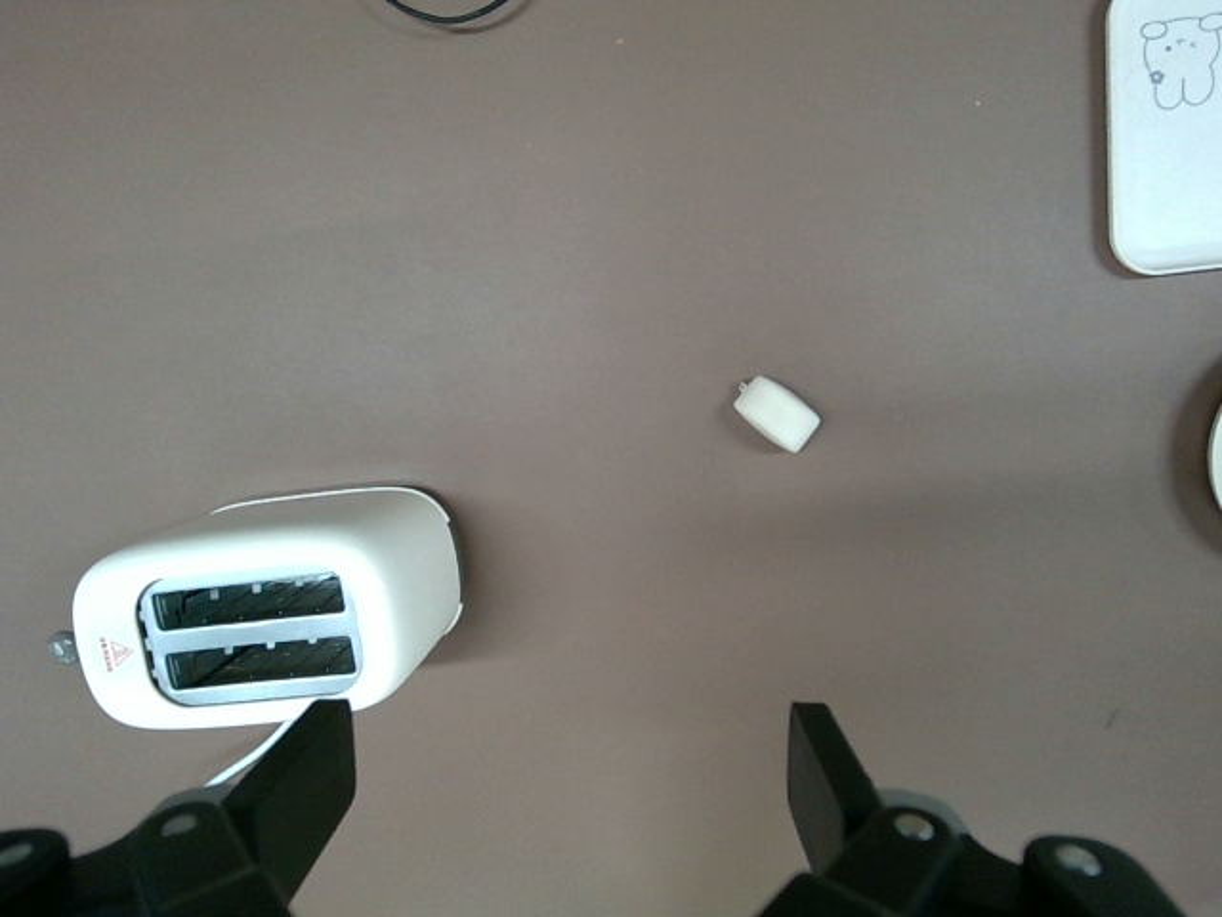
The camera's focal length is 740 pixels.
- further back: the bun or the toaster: the bun
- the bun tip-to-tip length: 6.7 centimetres
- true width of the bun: 4.0 centimetres
